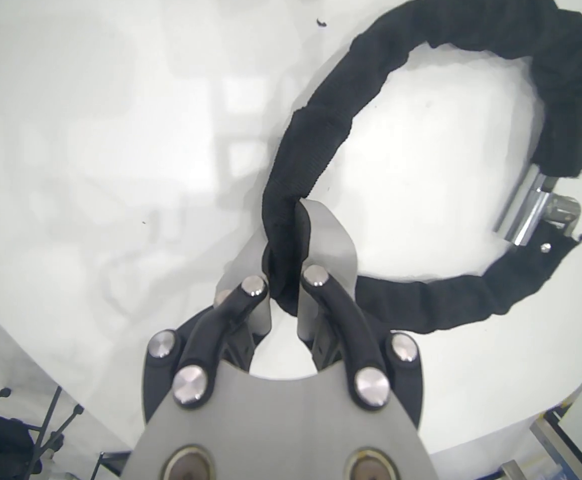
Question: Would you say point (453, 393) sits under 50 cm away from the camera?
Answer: yes

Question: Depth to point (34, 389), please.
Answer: approximately 137.9 cm

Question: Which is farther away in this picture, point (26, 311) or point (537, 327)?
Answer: point (537, 327)

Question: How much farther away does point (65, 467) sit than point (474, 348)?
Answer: approximately 147.8 cm

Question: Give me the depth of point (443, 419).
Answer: approximately 29.1 cm

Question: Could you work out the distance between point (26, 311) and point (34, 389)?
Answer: approximately 210.8 cm

